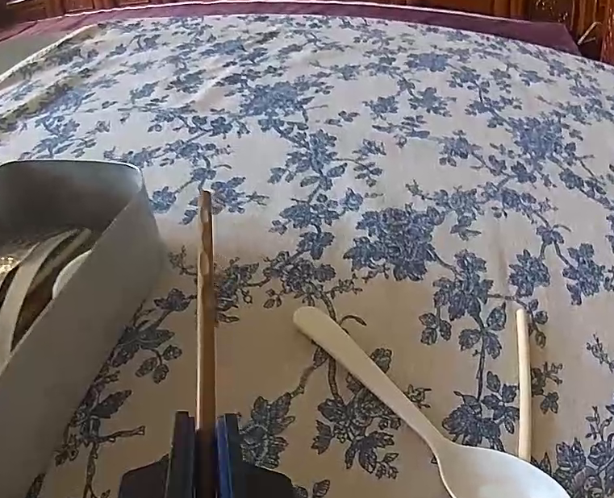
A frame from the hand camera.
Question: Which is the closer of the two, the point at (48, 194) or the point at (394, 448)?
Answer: Pretty sure it's the point at (394, 448).

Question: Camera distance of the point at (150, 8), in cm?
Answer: It's roughly 128.7 cm from the lens.

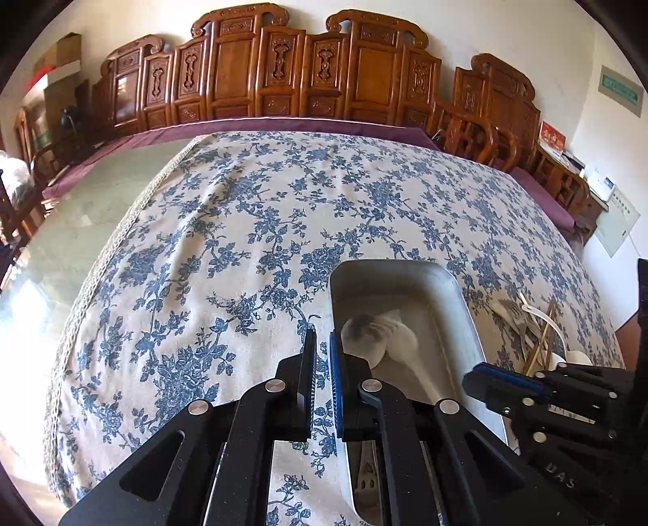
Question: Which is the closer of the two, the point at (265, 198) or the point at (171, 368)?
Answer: Pretty sure it's the point at (171, 368).

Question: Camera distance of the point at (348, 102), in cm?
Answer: It's roughly 101.5 cm from the lens.

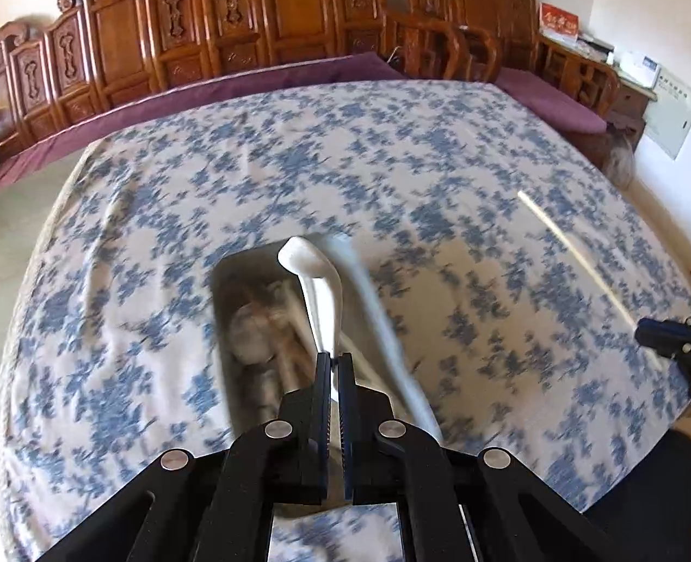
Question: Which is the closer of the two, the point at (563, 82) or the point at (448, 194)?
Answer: Pretty sure it's the point at (448, 194).

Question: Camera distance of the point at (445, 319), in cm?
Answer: It's roughly 29.8 cm from the lens.

